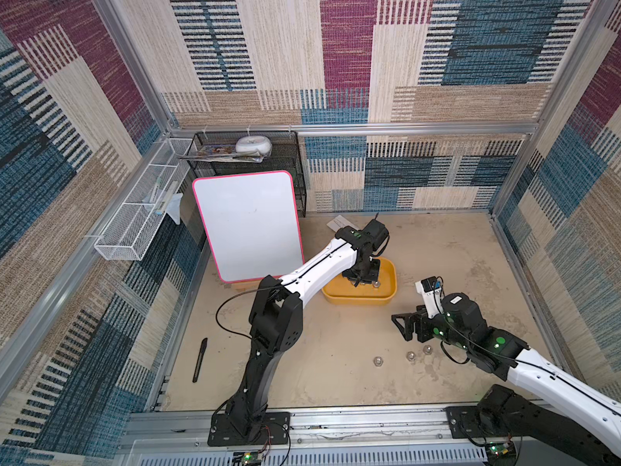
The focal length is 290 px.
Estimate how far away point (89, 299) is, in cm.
65.6
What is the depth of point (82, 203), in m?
0.642
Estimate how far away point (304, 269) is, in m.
0.581
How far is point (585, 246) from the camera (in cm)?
81.1
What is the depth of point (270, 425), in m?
0.746
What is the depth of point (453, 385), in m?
0.815
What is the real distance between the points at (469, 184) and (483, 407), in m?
0.813
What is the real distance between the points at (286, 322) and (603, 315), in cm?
80.5
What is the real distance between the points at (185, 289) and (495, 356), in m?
0.986
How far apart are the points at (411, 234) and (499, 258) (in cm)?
33.1
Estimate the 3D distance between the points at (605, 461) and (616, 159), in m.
0.643
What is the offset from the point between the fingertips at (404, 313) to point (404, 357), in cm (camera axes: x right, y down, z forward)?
1.2, 14.6, 6.6
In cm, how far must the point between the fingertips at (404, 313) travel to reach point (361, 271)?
16.6
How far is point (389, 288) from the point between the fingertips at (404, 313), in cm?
21.1
